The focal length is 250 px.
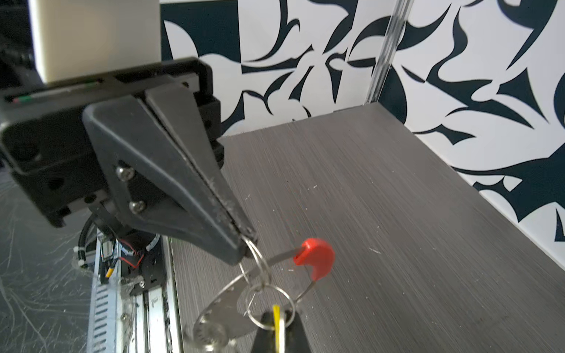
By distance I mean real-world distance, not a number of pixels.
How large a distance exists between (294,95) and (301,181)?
1.027ft

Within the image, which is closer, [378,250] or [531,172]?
[378,250]

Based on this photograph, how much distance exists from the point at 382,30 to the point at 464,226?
1.864 feet

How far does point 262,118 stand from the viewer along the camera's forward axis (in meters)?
0.798

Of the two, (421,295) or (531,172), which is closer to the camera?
(421,295)

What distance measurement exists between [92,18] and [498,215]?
0.758 metres

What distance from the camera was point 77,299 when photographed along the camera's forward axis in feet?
1.305

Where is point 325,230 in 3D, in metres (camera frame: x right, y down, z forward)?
(0.089, 0.108, 0.517)

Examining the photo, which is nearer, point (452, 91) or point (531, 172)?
point (531, 172)

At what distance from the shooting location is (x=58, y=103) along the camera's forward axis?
0.093 m

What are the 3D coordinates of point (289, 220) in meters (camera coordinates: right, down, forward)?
(0.014, 0.090, 0.528)

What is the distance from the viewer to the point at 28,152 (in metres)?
0.090

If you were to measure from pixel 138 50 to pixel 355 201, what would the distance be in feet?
1.718

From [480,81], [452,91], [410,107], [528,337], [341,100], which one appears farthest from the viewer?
[341,100]

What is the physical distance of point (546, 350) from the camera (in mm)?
396

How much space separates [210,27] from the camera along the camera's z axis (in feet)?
1.885

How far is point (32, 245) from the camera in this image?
45.4cm

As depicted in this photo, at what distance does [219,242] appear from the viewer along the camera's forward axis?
0.100 meters

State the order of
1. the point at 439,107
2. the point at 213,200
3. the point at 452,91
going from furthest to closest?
the point at 439,107 → the point at 452,91 → the point at 213,200

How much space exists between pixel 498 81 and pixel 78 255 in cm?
92.1

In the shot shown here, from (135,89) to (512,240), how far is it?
0.715 m

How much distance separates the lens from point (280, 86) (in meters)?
0.748

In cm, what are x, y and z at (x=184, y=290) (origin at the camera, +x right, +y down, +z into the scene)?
(-17.0, 18.6, 42.2)
